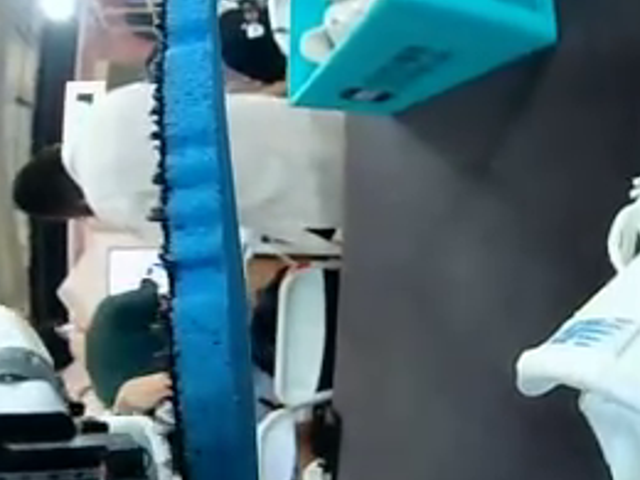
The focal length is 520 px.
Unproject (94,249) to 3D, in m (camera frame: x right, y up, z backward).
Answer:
(-2.955, -0.079, -6.397)

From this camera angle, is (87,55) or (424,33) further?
(87,55)

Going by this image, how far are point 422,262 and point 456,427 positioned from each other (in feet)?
0.633

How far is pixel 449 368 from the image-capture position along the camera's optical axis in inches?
20.23

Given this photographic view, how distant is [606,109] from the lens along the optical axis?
303 mm

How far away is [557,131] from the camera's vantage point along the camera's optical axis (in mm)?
358

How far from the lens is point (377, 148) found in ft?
2.439

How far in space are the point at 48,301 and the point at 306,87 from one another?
23.570 feet

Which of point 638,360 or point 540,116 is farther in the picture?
point 540,116

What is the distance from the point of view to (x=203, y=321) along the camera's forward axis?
0.202 feet

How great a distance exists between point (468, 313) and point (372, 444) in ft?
1.082

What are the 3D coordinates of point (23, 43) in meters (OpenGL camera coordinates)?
(-3.514, 2.582, -5.333)

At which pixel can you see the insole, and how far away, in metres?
(200, 276), 0.063 metres

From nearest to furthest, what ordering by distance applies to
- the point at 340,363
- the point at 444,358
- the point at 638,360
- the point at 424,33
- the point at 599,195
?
the point at 638,360 → the point at 599,195 → the point at 424,33 → the point at 444,358 → the point at 340,363

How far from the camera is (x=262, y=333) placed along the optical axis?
4.858ft

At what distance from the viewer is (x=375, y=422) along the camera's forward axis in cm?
71.2

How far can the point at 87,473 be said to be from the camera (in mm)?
239

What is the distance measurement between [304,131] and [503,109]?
899 mm
